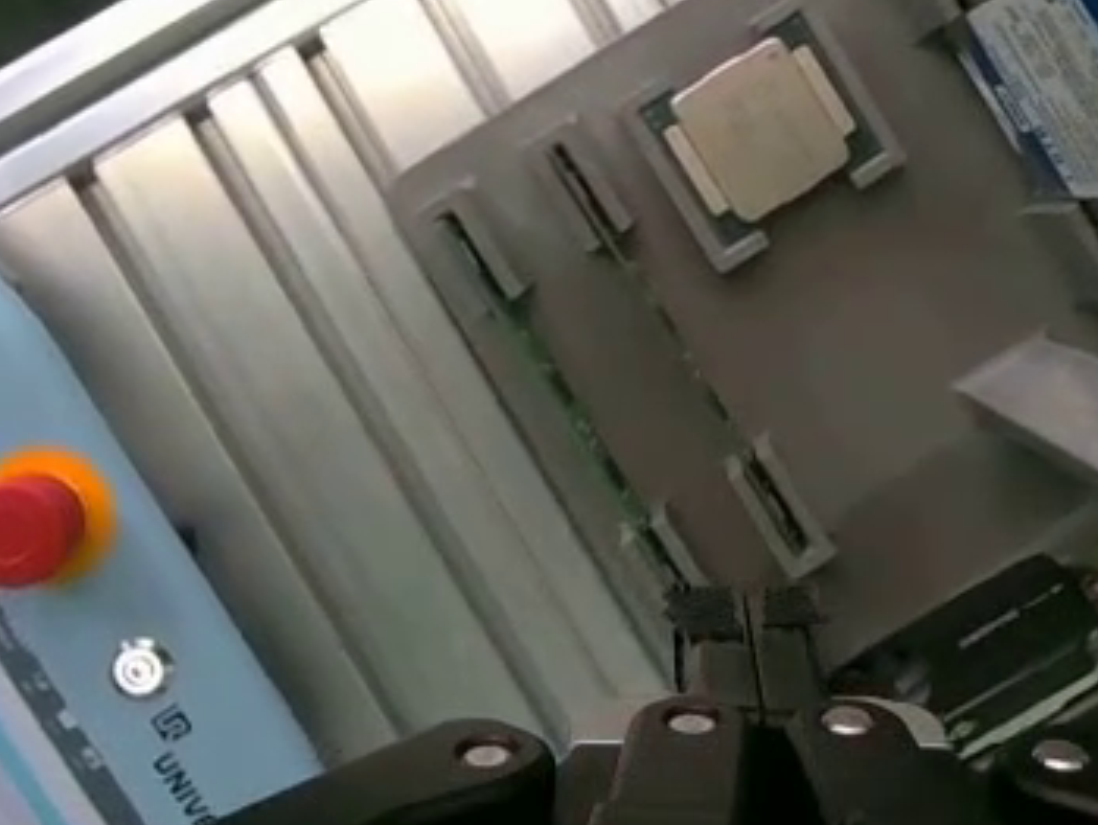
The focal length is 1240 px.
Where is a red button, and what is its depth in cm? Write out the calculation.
Location: (20, 525)
Endpoints: (20, 478), (20, 585)
Size in the image = 585 - 478 = 107 px
True size ≈ 2.8 cm
Distance = focal length × true size / size in the image = 1240 × 2.8 / 107 = 32.4 cm
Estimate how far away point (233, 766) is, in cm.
34.2
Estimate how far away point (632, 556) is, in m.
0.35
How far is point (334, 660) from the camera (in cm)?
37.7
